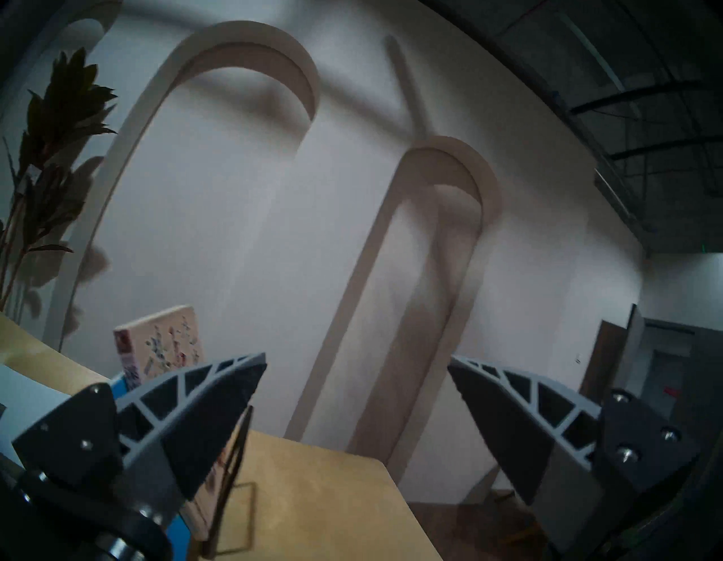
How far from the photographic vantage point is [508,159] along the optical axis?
1694 mm

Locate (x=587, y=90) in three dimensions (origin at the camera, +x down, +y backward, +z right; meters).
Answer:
(-2.081, -2.350, 2.511)

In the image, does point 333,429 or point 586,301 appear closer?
point 333,429

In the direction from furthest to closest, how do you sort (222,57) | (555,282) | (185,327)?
(555,282)
(222,57)
(185,327)

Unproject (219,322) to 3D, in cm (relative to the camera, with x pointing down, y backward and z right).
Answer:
(19.7, -124.9, -64.7)

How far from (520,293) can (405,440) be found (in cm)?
121.9

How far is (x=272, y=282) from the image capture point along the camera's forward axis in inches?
51.32

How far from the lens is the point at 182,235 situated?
1.314m

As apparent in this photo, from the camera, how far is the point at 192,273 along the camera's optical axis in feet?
4.391

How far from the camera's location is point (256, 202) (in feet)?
4.637

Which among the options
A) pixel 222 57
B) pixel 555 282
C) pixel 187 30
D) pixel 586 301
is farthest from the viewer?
pixel 586 301

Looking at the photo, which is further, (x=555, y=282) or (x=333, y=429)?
(x=555, y=282)

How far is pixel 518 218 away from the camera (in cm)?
173.5

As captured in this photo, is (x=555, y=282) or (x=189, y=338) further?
(x=555, y=282)

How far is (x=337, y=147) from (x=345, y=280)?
676 mm

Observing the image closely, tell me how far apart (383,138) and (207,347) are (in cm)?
144.7

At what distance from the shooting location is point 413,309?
1.741 meters

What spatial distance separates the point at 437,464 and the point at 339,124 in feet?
6.807

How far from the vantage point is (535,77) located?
5.657 ft

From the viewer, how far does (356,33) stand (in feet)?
4.422

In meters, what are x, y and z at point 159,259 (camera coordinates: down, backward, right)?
(-0.106, -1.287, -0.996)

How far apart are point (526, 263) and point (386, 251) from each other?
0.973m

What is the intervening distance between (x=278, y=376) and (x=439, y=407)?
0.962 m
